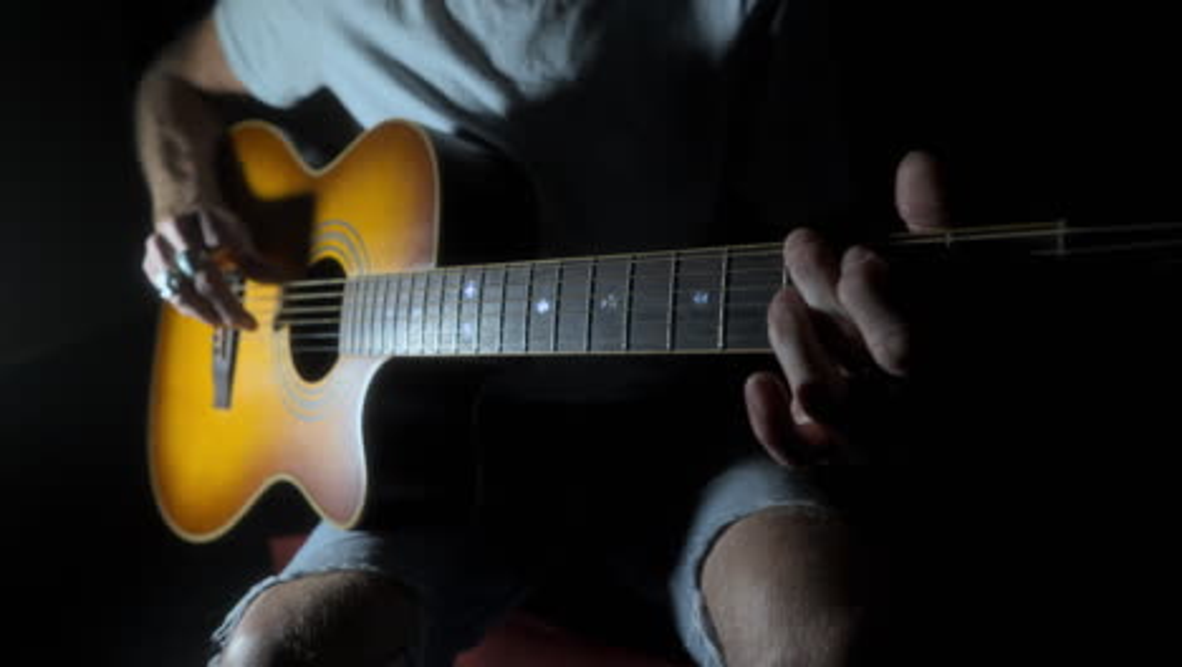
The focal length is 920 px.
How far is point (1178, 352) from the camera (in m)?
0.48
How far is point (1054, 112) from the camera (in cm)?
76.5
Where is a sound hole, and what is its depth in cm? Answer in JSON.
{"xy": [314, 319], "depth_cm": 84.3}
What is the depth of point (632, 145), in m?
0.81
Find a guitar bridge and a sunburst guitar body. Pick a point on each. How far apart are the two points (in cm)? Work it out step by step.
Guitar bridge: at (226, 354), depth ≈ 93.4 cm
Sunburst guitar body: at (261, 375), depth ≈ 89.7 cm
Offset in the image plane ≈ 5.3 cm
Depth offset = 93.4 - 89.7 = 3.7 cm
Total distance = √(offset in the image plane² + depth offset²) = √(5.3² + 3.7²) = 6.5 cm
